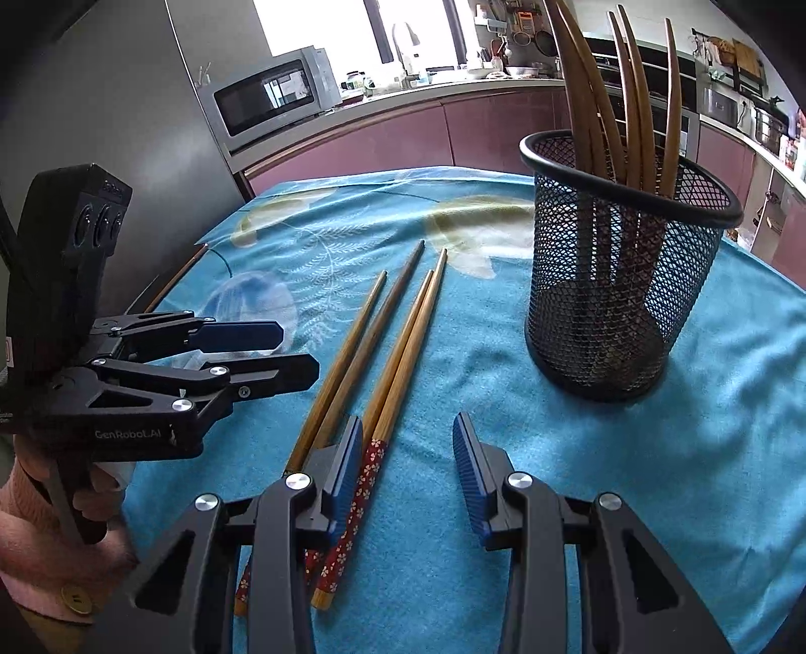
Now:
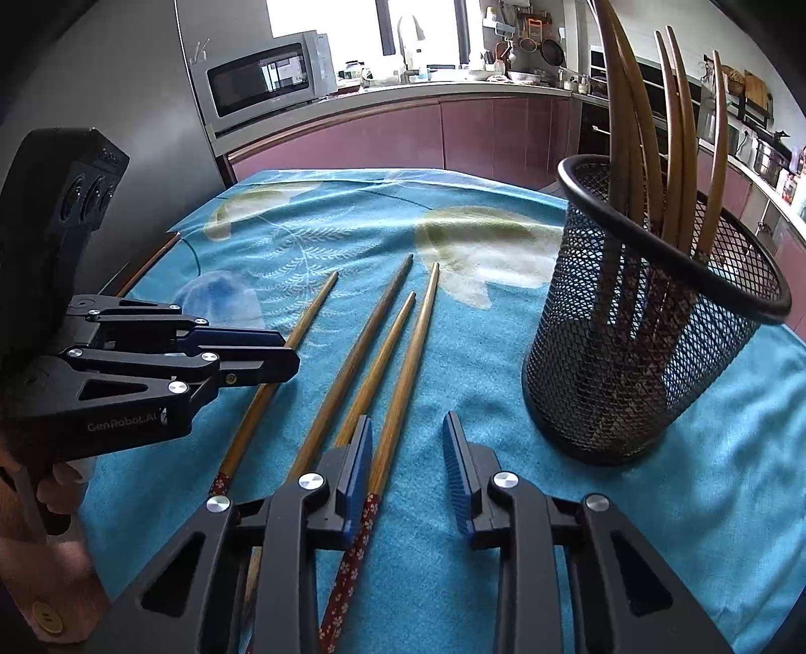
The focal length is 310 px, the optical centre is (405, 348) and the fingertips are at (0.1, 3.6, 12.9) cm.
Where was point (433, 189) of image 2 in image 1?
[440, 184]
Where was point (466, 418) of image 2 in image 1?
[476, 367]
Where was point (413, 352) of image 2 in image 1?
[424, 319]
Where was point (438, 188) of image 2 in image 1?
[444, 183]
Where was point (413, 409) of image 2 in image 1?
[429, 363]
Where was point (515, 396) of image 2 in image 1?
[519, 346]
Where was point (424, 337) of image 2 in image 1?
[434, 306]
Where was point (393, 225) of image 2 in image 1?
[405, 218]
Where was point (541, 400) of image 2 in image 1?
[540, 345]
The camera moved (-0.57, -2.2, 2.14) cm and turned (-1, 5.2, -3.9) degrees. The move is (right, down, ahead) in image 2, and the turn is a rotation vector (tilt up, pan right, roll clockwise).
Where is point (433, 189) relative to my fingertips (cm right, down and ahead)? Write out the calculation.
Same point in image 1: (440, 184)
Lens distortion: too large to triangulate
Estimated depth ≈ 26.7 cm
Right of the camera ≈ 2.7 cm
Down from the camera ≈ -15.2 cm
From the fingertips = (right, down, depth) - fingertips = (2.7, -15.2, 26.7) - (0.1, 3.6, 12.9) = (2.6, -18.8, 13.8) cm
Between the fingers? no
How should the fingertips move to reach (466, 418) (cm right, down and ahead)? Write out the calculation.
Same point in image 1: (476, 367)
Lens distortion: small
With the camera's turn undone = (476, 367) rotated by (1, -5.2, 3.9) degrees = (446, 365)
Shift in y = 365 - 418 = -53 px
Pixels from centre = 365 - 348 = 17 px
Depth = (focal length · move down - pixels from centre · move ahead) / shift = (310 · (-2.2) - 17 · 2.14) / (-53) = (-682 - 36.38) / (-53) = -718.38 / (-53) = 13.6 cm
Right of the camera = (x - centre x) · depth / focal length = (466 - 405) · 13.6 / 310 = 2.7 cm
Down from the camera = (y - centre y) · depth / focal length = (418 - 348) · 13.6 / 310 = 3.1 cm
From the fingertips = (right, down, depth) - fingertips = (2.7, 3.1, 13.6) - (0.1, 3.6, 12.9) = (2.6, -0.5, 0.7) cm
Between the fingers? maybe
